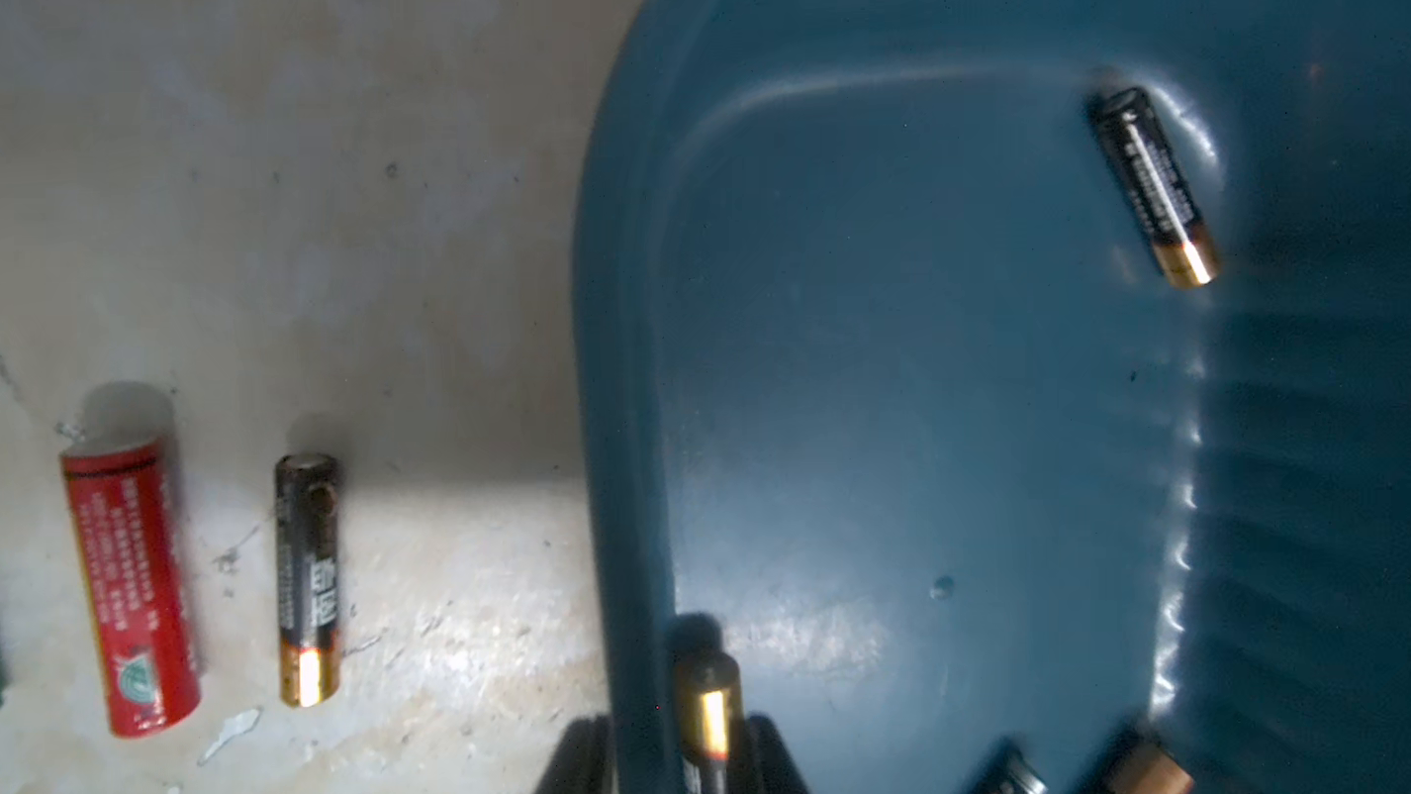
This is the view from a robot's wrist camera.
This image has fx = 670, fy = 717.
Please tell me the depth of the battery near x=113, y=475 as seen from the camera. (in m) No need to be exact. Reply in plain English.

Along the camera's viewing axis, the battery near x=113, y=475 is 0.11m out.

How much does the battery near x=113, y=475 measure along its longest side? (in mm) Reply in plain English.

The maximum extent of the battery near x=113, y=475 is roughly 49mm.

